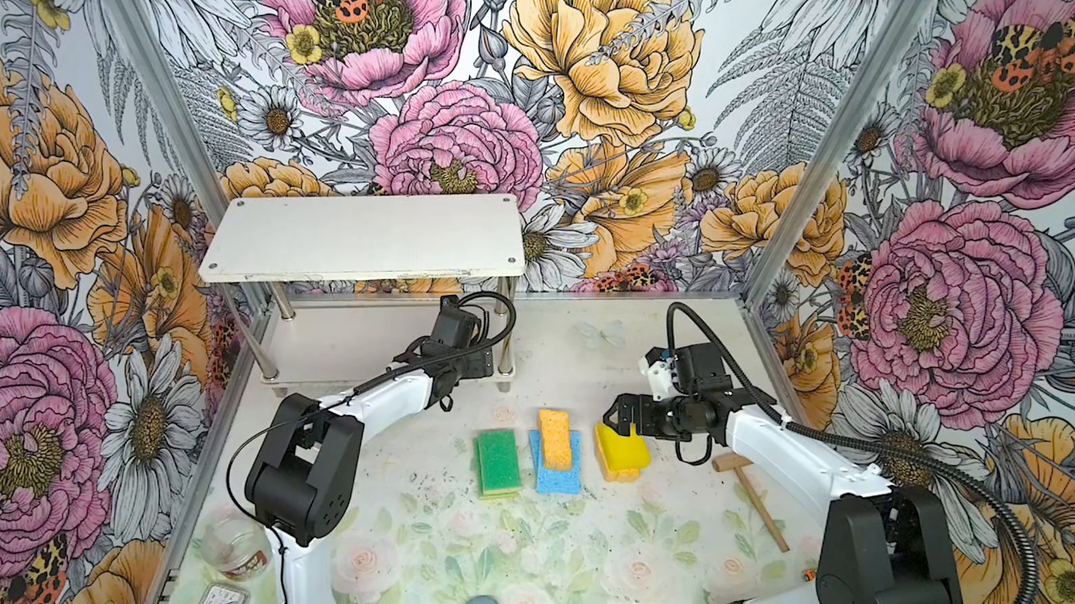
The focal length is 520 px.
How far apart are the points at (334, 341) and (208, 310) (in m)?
0.257
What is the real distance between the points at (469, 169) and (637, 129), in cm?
33.0
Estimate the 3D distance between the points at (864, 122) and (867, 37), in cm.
13.7
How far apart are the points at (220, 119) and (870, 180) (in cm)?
117.7
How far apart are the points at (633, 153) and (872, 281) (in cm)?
48.4
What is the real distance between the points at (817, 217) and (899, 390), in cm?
39.7
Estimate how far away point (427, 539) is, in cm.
87.2
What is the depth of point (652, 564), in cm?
84.8
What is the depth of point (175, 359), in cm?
94.6
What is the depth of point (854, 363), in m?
0.949
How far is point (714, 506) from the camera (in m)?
0.908
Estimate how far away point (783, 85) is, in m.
0.918
